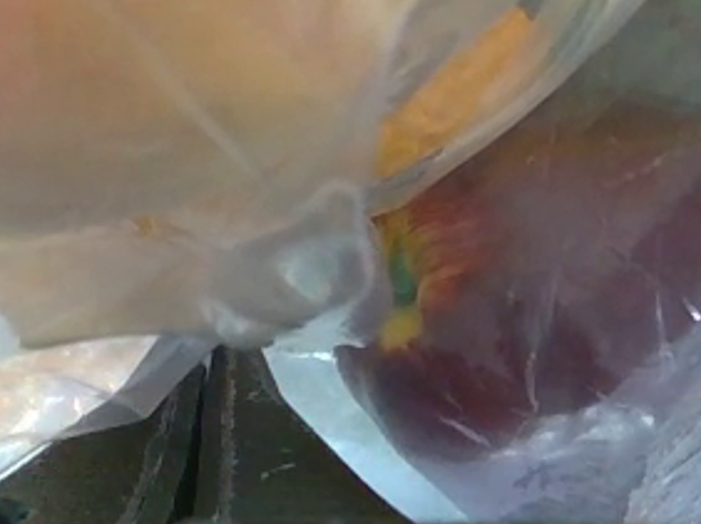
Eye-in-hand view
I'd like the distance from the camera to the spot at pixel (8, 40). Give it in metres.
0.126 metres
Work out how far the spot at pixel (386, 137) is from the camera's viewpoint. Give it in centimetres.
15.4 centimetres
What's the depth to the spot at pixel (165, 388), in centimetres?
10.8 centimetres
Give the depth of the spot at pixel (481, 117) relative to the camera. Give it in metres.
0.159 metres
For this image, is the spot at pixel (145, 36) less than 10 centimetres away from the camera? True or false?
False
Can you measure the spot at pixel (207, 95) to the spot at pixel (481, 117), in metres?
0.046 metres
